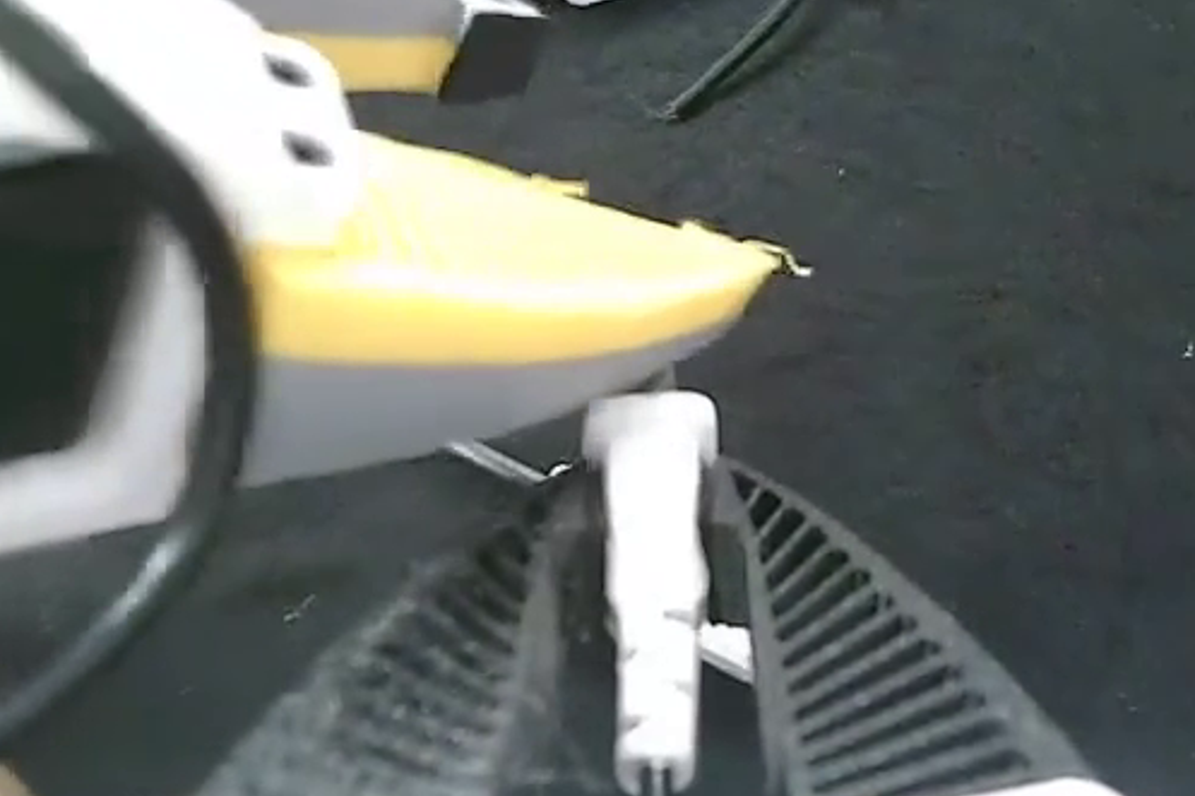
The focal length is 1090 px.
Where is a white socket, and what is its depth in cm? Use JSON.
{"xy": [650, 604], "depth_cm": 11.3}
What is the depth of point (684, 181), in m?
0.246
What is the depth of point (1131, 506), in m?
0.221
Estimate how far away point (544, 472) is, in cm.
21.7
